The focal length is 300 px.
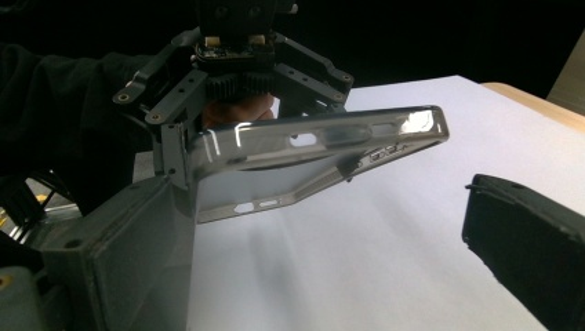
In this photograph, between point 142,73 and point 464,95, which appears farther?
point 464,95

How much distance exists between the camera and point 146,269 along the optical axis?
0.07m

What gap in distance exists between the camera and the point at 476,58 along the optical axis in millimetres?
1132

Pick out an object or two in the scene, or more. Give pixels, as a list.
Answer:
- case (311, 162)

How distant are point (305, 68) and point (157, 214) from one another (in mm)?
151

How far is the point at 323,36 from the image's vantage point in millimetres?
859

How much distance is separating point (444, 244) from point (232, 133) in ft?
0.79

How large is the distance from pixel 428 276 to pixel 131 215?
23.3cm

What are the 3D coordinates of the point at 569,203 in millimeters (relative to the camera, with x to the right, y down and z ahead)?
(270, 36, 288)

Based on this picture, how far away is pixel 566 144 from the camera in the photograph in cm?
37.3

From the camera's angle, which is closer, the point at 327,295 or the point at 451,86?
the point at 327,295

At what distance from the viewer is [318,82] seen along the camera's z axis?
183 mm

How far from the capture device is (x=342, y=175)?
0.551 feet

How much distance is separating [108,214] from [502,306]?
0.835ft

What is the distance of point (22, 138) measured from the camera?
31.0 cm

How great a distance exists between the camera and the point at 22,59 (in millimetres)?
316

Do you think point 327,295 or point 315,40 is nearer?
point 327,295

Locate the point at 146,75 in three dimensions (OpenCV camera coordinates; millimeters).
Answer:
(-76, -48, 157)
